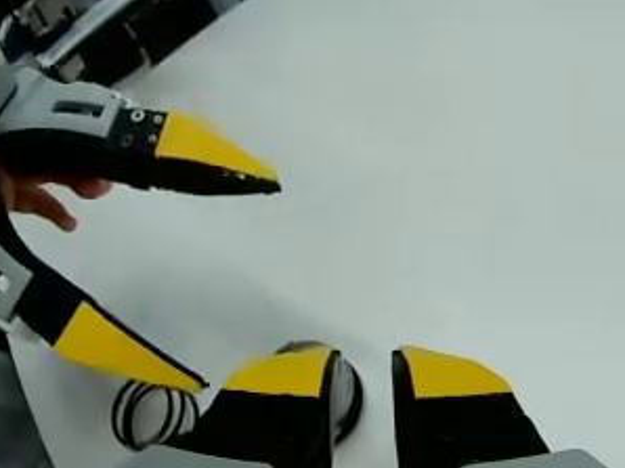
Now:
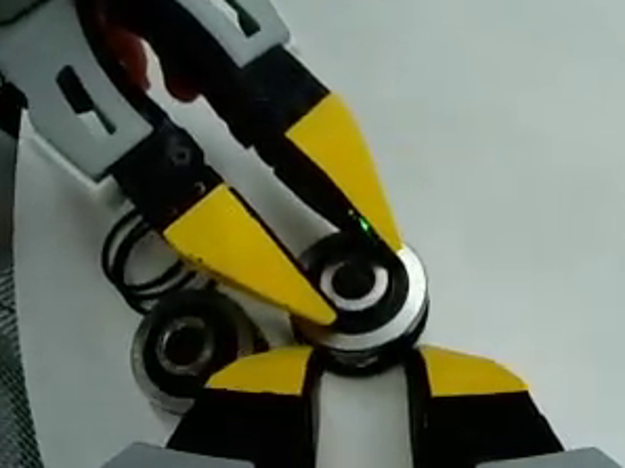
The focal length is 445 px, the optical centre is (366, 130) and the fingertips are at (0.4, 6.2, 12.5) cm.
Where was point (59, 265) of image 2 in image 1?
[85, 449]
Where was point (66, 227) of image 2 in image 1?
[77, 415]
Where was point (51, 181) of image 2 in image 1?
[51, 380]
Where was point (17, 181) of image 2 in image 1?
[24, 388]
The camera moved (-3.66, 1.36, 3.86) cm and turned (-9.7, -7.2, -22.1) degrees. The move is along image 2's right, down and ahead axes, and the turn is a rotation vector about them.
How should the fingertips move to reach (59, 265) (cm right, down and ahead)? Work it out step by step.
In image 1: (85, 449)
Lens distortion: too large to triangulate
Depth by eye ≈ 15.6 cm
Right of the camera ≈ -13.5 cm
Down from the camera ≈ 6.0 cm
From the fingertips = (right, down, depth) - fingertips = (-13.5, 6.0, 15.6) - (0.4, 6.2, 12.5) = (-13.9, -0.2, 3.1) cm
Between the fingers? no
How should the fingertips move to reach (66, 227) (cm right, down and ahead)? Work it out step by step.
In image 1: (77, 415)
Lens distortion: too large to triangulate
Depth by eye ≈ 17.2 cm
Right of the camera ≈ -14.2 cm
Down from the camera ≈ 4.6 cm
From the fingertips = (right, down, depth) - fingertips = (-14.2, 4.6, 17.2) - (0.4, 6.2, 12.5) = (-14.6, -1.6, 4.7) cm
Between the fingers? no
